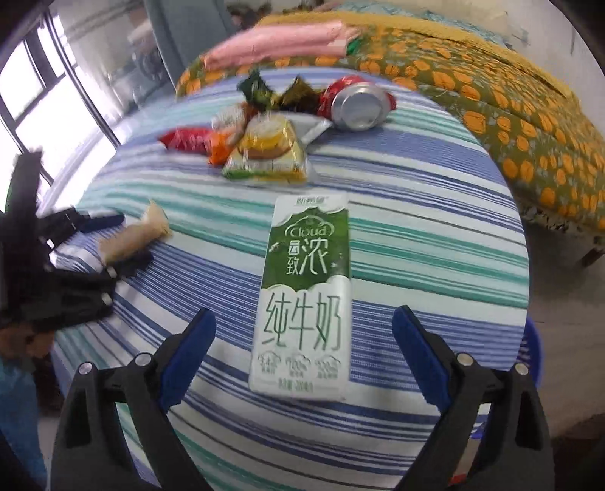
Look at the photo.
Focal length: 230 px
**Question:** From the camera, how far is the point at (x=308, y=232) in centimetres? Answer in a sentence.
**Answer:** Measured from the camera, the point at (x=308, y=232) is 13 cm away.

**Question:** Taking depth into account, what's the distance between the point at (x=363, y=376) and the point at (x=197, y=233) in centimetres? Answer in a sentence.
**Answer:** Measured in 3D, the distance from the point at (x=363, y=376) to the point at (x=197, y=233) is 17 cm.

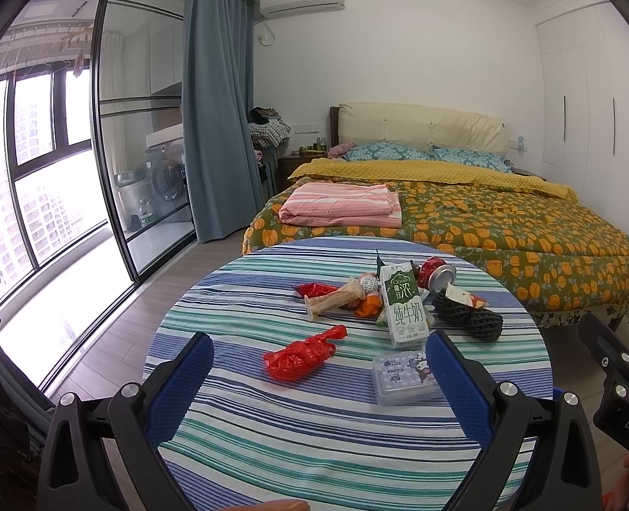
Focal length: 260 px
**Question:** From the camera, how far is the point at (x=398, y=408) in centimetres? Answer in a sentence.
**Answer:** Measured from the camera, the point at (x=398, y=408) is 25 cm away.

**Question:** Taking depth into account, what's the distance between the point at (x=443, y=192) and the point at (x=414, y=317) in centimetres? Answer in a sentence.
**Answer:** Measured in 3D, the distance from the point at (x=443, y=192) to the point at (x=414, y=317) is 88 cm.

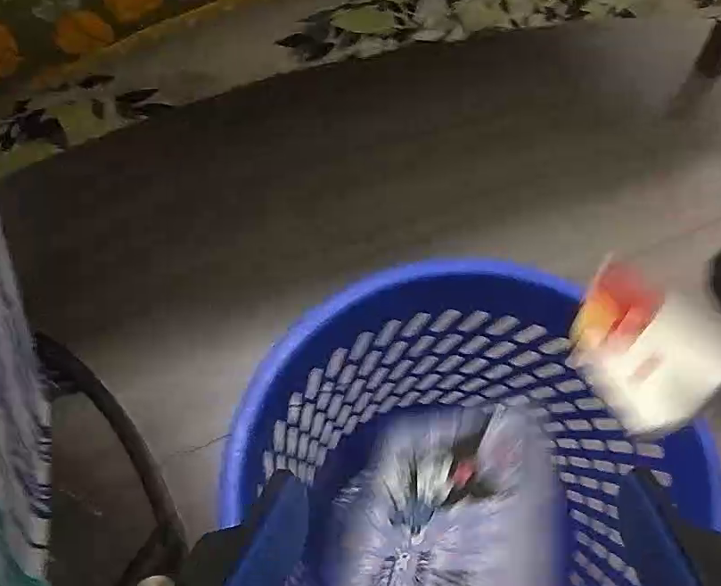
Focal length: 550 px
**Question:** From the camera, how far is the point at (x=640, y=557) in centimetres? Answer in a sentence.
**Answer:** Measured from the camera, the point at (x=640, y=557) is 8 cm away.

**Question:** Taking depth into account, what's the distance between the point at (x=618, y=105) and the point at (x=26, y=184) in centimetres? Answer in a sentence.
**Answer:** Measured in 3D, the distance from the point at (x=618, y=105) to the point at (x=26, y=184) is 88 cm.

